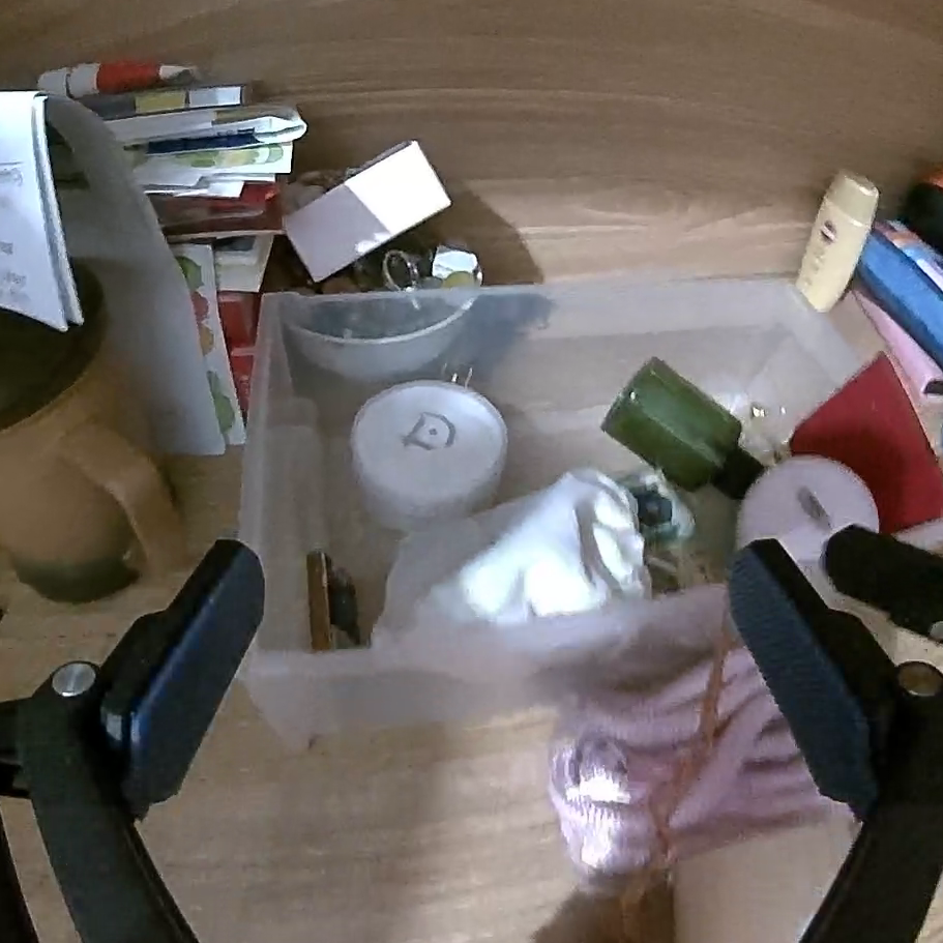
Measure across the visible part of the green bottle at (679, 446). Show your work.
Actual span: about 4.7 cm
Edge pixels: (660, 472), (715, 401)
Span in pixels = sqrt((715 - 660)^2 + (472 - 401)^2) = 90 px
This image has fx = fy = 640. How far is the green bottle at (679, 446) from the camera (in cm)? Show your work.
Depth = focal length * actual span / span in pixels = 640 * 4.7 / 90 = 33.4 cm
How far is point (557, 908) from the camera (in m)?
0.184
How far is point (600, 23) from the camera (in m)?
0.322
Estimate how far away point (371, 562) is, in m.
0.297
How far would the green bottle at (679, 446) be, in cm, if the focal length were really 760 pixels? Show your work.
Depth = focal length * actual span / span in pixels = 760 * 4.7 / 90 = 39.7 cm
